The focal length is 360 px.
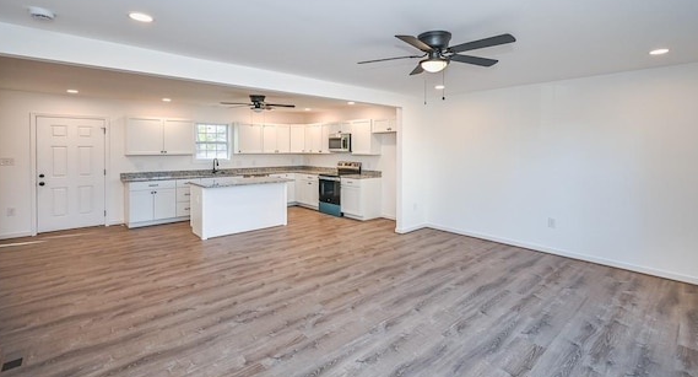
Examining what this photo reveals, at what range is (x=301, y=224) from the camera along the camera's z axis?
7284mm

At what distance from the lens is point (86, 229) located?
22.1ft

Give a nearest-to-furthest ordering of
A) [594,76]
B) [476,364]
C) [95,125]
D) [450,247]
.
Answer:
[476,364], [594,76], [450,247], [95,125]

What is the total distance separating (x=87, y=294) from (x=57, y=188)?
3843 millimetres

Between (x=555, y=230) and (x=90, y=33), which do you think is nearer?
(x=90, y=33)

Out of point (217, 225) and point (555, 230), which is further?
point (217, 225)

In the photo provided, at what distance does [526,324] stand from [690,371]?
1.06 meters

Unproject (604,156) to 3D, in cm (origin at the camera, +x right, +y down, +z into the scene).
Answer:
(332, -41, 470)

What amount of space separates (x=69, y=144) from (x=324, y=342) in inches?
253

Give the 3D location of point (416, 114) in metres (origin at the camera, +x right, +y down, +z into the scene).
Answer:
(1.25, -1.36, 6.75)

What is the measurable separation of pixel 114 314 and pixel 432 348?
9.24ft

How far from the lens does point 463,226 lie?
6425 millimetres

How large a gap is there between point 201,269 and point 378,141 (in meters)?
4.56

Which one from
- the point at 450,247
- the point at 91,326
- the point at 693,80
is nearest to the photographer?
the point at 91,326

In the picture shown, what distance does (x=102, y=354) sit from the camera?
2.69m

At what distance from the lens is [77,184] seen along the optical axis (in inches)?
265

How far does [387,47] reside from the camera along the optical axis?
3488 mm

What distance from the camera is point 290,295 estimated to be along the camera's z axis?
3769 millimetres

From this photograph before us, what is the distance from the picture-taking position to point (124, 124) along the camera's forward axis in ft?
23.3

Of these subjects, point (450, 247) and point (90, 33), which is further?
point (450, 247)

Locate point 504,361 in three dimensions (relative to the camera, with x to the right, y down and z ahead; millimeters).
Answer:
(1130, 1253, 2608)

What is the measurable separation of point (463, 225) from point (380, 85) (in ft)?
9.32

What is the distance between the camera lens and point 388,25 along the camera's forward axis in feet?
9.41
